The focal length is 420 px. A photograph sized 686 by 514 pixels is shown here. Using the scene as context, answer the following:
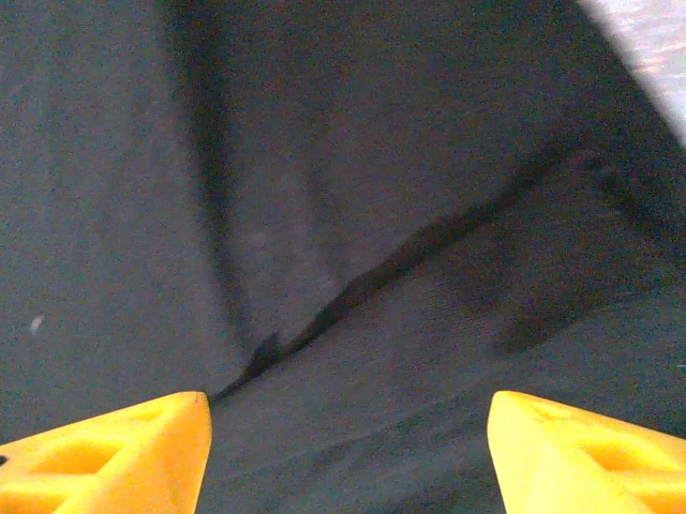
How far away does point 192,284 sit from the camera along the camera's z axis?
169 millimetres

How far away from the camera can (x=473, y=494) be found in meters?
0.157

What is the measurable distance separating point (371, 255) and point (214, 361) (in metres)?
0.094

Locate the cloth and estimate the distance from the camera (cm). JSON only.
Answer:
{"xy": [323, 161], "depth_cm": 12.8}

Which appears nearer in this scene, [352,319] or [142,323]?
[352,319]

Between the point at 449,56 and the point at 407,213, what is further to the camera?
the point at 407,213

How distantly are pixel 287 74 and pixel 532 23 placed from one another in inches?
2.56

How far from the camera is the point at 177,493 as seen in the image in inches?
3.05

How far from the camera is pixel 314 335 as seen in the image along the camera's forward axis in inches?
6.14

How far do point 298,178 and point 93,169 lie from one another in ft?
0.300

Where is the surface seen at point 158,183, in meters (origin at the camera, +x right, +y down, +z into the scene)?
(-0.071, -0.026, 0.155)

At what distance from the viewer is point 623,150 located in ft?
0.322

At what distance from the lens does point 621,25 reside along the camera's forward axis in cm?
9.0

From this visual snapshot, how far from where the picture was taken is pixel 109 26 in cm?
13.7

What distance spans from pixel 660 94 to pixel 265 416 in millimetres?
174

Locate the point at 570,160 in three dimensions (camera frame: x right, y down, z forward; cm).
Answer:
(5.5, -2.3, 10.3)

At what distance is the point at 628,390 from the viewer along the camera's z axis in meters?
0.120

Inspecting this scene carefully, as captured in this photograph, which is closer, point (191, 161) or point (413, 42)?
point (413, 42)
